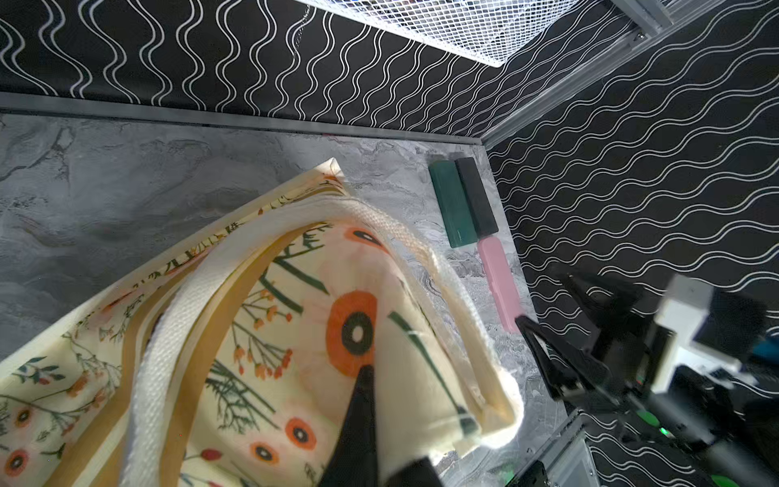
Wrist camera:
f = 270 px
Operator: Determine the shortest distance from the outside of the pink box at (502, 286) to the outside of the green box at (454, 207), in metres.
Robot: 0.025
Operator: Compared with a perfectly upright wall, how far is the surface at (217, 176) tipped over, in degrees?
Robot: 90
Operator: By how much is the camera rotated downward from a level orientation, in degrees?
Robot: 54
